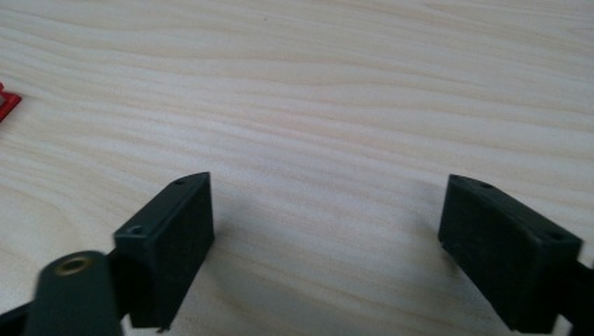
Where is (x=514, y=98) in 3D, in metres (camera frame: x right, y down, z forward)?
(0.096, -0.031, 0.133)

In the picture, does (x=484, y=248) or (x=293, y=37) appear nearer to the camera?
(x=484, y=248)

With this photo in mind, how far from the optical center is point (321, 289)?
94 mm

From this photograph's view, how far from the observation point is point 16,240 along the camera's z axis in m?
0.101

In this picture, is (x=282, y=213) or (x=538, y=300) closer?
(x=538, y=300)

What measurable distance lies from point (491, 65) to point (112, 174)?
0.172 metres

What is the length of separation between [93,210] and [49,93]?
6.7 centimetres

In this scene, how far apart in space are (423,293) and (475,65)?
0.111 meters

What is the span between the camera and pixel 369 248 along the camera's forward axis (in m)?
0.100

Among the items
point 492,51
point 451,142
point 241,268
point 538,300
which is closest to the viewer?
point 538,300

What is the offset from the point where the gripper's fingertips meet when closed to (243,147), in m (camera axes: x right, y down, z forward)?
(-0.030, -0.017, 0.007)

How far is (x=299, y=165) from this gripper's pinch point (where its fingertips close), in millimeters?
13

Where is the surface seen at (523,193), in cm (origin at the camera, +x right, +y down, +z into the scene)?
(8.3, 0.9, 11.0)

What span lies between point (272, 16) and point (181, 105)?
0.072 m

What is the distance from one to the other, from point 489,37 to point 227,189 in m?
0.150

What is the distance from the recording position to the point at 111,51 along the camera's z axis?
0.147m

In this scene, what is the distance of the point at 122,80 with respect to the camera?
137 mm

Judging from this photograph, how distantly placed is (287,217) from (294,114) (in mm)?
46

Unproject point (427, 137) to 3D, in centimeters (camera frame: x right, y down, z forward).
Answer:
(5.3, -1.3, 12.2)

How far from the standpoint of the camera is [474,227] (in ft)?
0.249

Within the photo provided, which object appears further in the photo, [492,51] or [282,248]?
[492,51]

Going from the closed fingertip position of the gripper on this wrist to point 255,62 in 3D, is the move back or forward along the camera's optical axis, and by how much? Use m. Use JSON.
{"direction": "forward", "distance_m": 0.031}

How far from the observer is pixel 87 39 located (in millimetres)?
151

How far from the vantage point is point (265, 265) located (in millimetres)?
97

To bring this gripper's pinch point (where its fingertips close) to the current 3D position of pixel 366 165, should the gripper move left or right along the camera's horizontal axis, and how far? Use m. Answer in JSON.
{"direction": "right", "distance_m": 0.018}

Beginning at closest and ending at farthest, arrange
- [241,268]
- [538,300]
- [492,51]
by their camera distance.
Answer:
[538,300] → [241,268] → [492,51]

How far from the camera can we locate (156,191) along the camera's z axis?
11.0 centimetres
